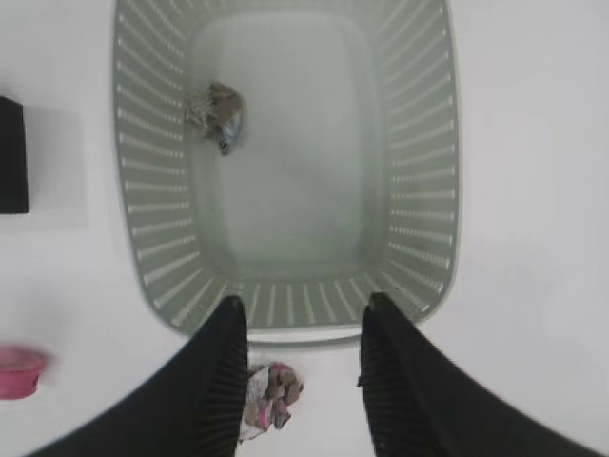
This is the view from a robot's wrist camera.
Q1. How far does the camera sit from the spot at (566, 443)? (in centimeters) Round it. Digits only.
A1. 6

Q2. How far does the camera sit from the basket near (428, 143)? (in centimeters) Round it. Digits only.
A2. 25

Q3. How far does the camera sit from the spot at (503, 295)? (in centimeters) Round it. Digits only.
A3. 31

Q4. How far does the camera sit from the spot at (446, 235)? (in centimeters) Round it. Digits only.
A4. 22

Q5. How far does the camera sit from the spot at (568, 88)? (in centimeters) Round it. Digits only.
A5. 31

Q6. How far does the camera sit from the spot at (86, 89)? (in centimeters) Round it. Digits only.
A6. 29

